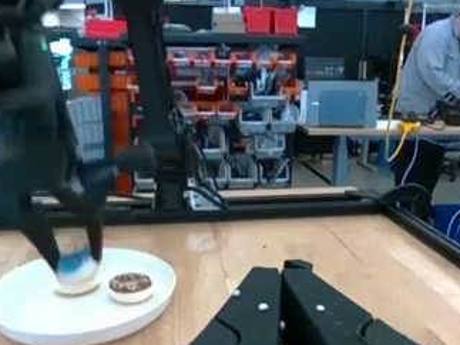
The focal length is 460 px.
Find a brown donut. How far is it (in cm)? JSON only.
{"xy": [131, 282], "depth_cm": 51.3}
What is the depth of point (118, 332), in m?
0.432
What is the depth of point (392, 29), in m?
4.418
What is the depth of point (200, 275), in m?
0.568
